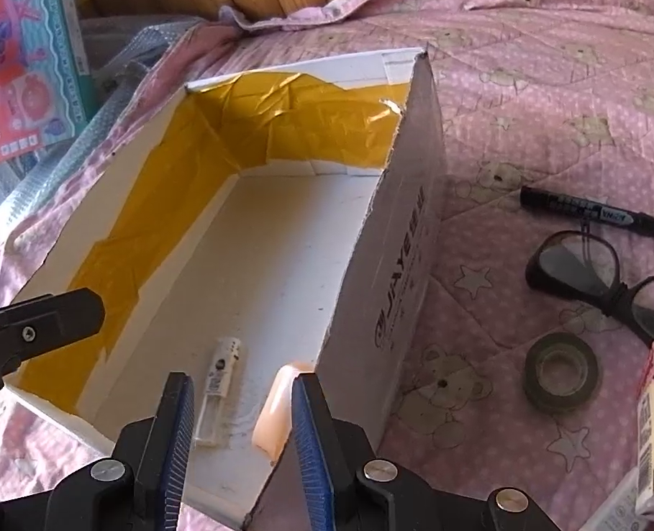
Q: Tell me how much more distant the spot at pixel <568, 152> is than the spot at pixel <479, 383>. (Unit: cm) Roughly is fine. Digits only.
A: 10
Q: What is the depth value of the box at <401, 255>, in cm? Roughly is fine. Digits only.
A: 22
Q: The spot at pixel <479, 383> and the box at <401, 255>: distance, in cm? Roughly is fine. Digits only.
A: 9
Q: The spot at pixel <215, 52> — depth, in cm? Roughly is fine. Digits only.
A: 68
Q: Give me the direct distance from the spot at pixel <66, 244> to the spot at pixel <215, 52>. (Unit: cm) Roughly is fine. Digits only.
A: 54
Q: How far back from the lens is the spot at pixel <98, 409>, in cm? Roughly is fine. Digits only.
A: 31
